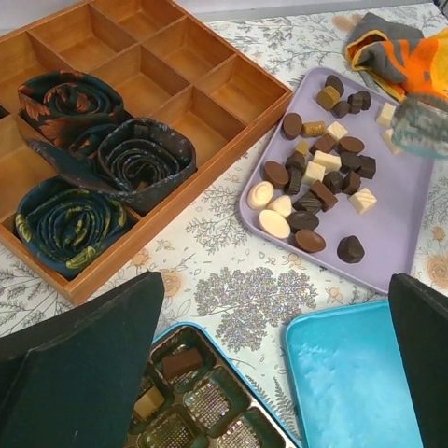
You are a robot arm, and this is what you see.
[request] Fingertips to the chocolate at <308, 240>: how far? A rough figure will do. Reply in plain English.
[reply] The gap between the jaw tips and the chocolate at <308, 240> is about 30 centimeters.
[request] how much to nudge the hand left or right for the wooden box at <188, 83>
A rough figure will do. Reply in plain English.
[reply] I need to move sideways to line up with the wooden box, and the move is 11 centimeters to the left.
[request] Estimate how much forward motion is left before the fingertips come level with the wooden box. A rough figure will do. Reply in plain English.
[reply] The wooden box lies ahead of the gripper tips, along the gripper axis, by 35 centimeters.
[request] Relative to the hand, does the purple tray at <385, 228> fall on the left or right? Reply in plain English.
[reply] The lateral correction needed for the purple tray is to the right.
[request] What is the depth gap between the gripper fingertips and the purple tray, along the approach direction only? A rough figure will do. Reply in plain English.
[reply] Counting only the direction the gripper points, the purple tray is ahead of the jaw tips by 24 centimeters.
